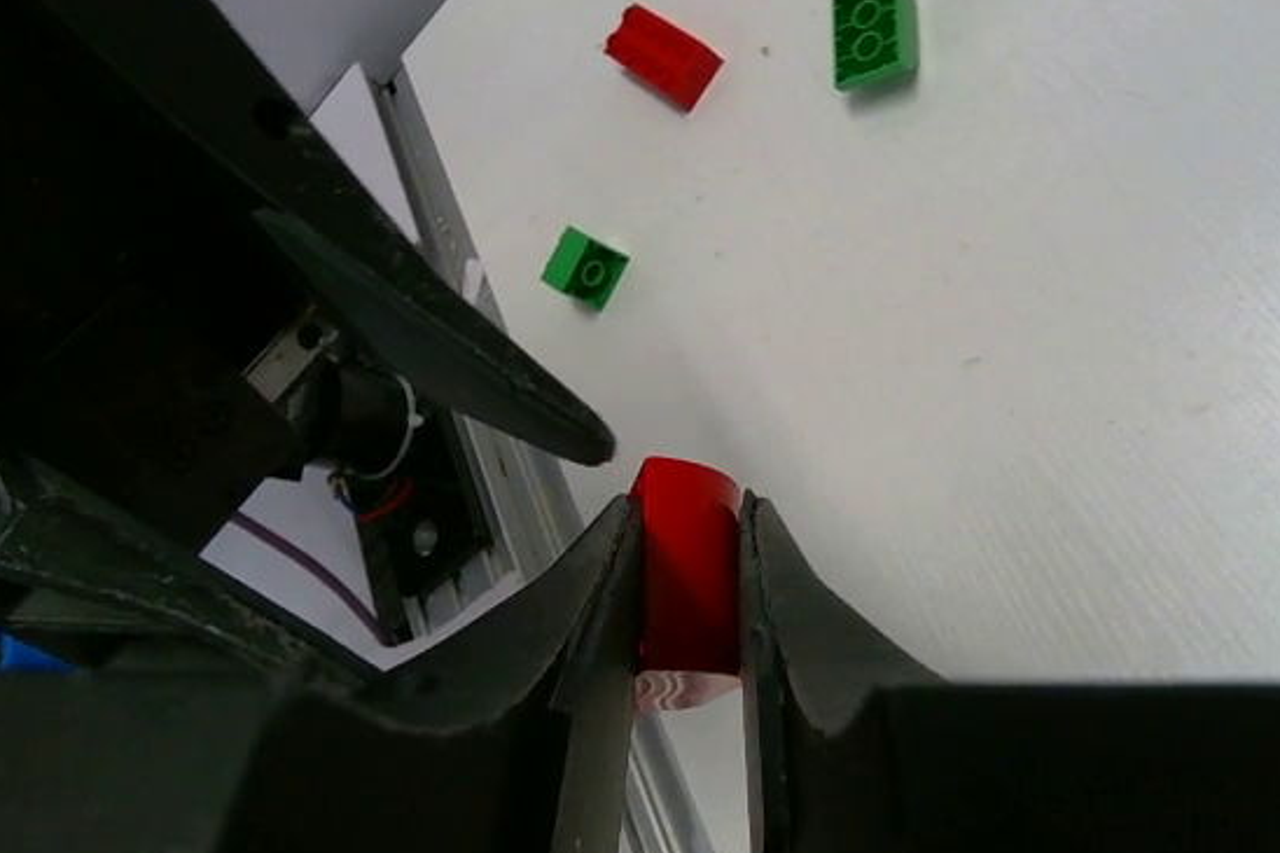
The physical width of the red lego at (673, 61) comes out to 3.0 centimeters.
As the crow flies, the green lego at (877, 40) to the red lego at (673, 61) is 11.6 centimeters.
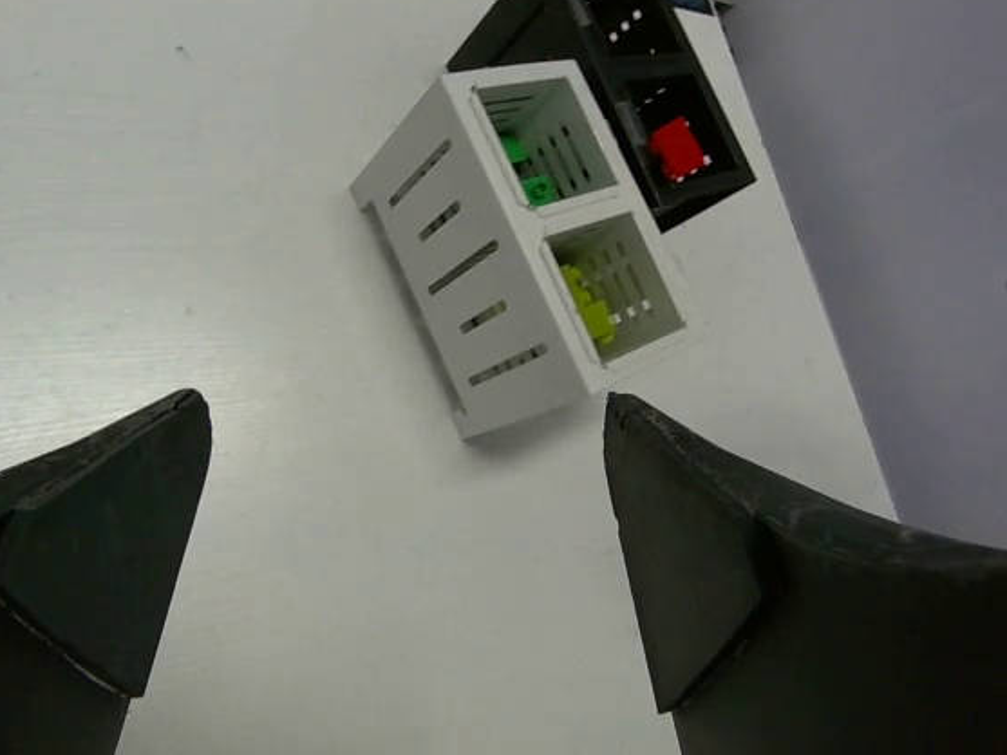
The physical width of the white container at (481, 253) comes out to 15.2 centimeters.
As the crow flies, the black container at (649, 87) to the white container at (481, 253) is 19.1 centimeters.
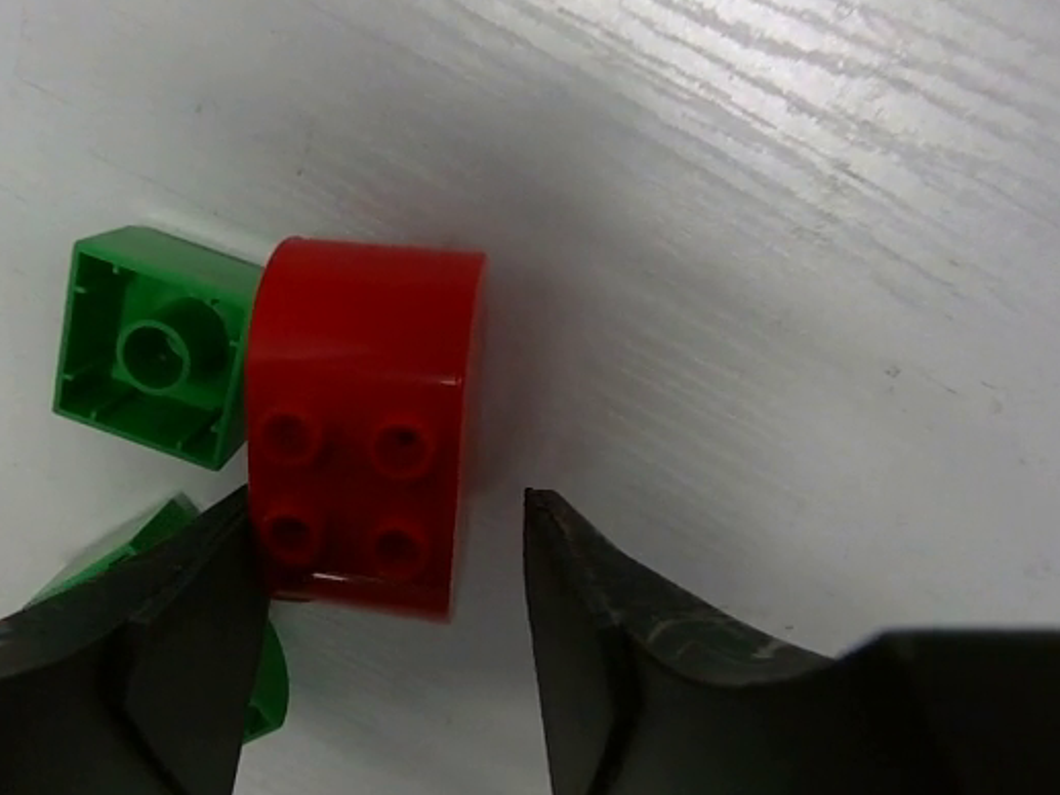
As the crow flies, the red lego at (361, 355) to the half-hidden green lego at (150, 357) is 4.7 centimeters.
